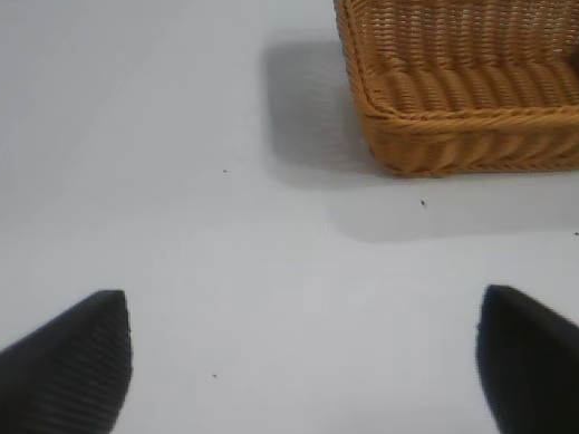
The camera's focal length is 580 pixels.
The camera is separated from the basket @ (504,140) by 38.4 centimeters.
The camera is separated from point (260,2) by 58.3 centimeters.
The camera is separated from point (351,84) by 38.3 centimeters.
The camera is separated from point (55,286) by 38.1 centimeters.
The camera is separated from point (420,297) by 37.7 centimeters.
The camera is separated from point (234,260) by 39.3 centimeters.
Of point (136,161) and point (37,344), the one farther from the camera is point (136,161).
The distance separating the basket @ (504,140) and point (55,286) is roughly 31.1 centimeters.
